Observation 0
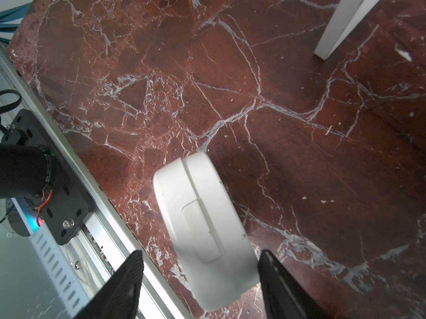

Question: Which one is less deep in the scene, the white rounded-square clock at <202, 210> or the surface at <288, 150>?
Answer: white rounded-square clock at <202, 210>

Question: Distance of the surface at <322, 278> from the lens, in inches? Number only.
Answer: 6.5

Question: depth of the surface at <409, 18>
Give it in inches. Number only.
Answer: 6.4

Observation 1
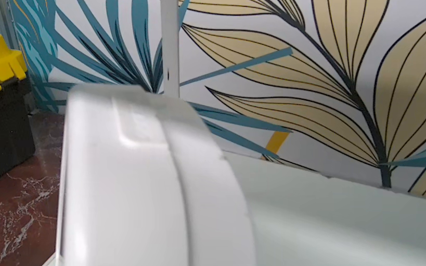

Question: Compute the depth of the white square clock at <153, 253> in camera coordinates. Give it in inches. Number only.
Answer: 2.7

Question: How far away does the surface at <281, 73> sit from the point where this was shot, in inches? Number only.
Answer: 20.4

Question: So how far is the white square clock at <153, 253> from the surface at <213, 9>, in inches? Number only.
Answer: 18.9

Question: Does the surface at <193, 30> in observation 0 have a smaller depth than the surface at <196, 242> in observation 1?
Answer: no

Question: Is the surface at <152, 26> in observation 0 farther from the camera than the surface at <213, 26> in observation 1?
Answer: no

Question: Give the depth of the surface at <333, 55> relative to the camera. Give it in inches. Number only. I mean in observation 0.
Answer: 6.8

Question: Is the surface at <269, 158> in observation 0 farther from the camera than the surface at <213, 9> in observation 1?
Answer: no

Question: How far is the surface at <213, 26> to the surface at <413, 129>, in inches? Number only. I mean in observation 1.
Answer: 11.1

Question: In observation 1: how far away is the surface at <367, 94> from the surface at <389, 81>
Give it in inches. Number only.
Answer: 1.0

